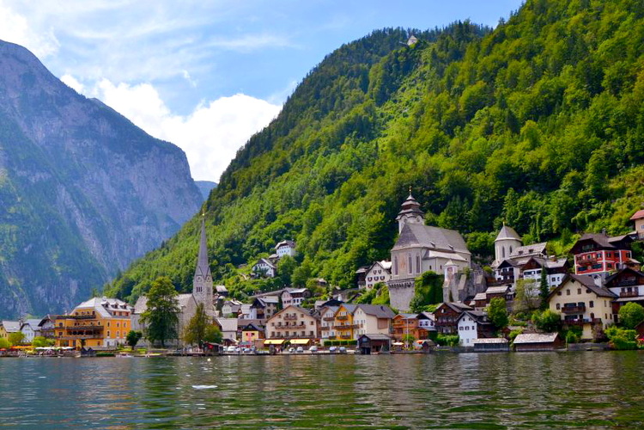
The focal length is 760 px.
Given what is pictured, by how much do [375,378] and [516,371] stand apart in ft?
29.2

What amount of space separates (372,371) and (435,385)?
14966 millimetres

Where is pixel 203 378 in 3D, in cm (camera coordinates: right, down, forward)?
(-762, 1048, 4891)

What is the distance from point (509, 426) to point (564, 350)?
6040 centimetres

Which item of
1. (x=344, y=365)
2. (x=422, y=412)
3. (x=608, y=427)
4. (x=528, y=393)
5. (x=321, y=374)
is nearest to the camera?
(x=608, y=427)

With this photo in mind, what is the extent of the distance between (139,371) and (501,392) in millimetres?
37535

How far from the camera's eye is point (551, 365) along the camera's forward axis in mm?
51375

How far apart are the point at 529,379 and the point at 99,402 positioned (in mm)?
21317

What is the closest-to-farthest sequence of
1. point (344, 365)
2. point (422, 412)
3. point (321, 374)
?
1. point (422, 412)
2. point (321, 374)
3. point (344, 365)

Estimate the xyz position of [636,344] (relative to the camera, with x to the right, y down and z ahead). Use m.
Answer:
(31.53, 12.95, 76.50)

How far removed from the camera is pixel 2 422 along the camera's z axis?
2705cm

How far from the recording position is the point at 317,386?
3909 cm

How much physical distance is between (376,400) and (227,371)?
28.9 metres

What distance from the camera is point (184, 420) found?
25844 millimetres

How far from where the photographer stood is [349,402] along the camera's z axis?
30.2 m

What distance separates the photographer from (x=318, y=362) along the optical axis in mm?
73438

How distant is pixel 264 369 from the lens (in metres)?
61.2

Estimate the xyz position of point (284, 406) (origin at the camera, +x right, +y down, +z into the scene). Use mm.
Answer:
(-1449, 7409, 29609)

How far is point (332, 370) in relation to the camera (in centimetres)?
5628

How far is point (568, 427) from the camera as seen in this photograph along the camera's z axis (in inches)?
887

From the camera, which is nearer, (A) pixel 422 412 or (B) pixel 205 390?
(A) pixel 422 412

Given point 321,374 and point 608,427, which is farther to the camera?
point 321,374

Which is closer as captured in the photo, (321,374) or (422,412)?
(422,412)
